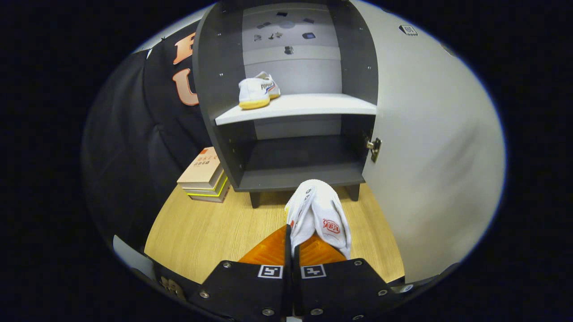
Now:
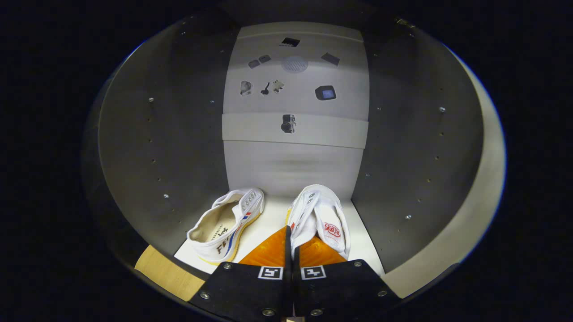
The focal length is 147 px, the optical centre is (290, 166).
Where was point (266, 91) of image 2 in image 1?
[271, 37]
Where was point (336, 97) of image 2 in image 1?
[316, 37]
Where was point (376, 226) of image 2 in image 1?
[359, 88]
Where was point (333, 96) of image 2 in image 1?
[313, 37]
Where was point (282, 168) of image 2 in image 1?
[289, 75]
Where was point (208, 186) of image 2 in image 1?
hidden
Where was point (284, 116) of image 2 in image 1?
[286, 47]
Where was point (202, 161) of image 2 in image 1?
[237, 71]
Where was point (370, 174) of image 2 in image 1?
[347, 69]
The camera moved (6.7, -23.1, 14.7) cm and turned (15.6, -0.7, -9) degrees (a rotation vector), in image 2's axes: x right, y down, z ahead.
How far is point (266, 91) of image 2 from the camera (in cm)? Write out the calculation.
Same point in image 1: (271, 37)
Lens distortion: too large to triangulate
Depth by eye ≈ 28.6 cm
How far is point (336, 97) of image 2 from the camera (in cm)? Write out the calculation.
Same point in image 1: (316, 37)
Lens distortion: too large to triangulate
Depth by eye ≈ 27.8 cm
